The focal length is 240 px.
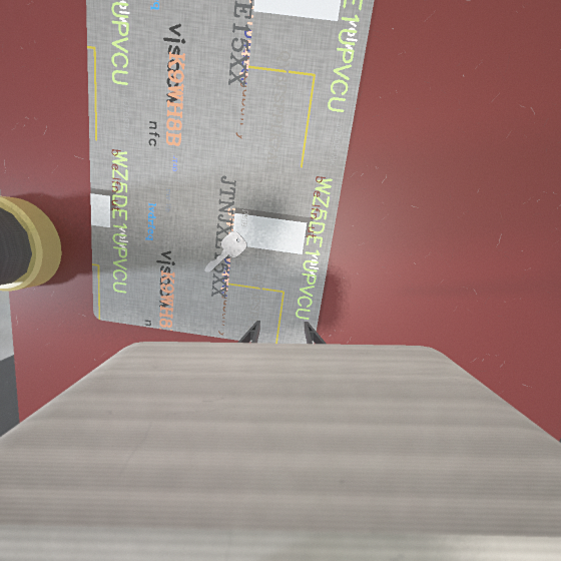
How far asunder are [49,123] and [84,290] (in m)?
0.16

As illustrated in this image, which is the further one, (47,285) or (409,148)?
(47,285)

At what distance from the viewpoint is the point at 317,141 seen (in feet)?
0.70

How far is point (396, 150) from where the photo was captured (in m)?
0.21

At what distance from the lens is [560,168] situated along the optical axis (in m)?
0.21

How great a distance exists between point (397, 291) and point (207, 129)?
0.756ft

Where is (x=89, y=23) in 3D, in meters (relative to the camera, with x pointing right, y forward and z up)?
(-0.160, 0.203, 0.216)

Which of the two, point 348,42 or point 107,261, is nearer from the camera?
point 348,42

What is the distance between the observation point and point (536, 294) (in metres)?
0.23

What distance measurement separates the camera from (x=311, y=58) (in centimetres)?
20.0

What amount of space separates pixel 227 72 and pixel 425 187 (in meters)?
0.20

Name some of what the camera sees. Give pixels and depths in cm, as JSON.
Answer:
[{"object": "key", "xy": [228, 248], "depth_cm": 23.1}]

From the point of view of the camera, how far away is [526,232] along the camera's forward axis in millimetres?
220

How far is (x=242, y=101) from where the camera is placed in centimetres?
20.9

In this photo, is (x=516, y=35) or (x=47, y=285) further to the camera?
(x=47, y=285)

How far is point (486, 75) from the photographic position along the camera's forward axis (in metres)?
0.20

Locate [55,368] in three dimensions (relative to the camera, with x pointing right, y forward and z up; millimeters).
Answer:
(-253, 272, -99)

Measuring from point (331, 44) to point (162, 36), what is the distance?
0.460 ft
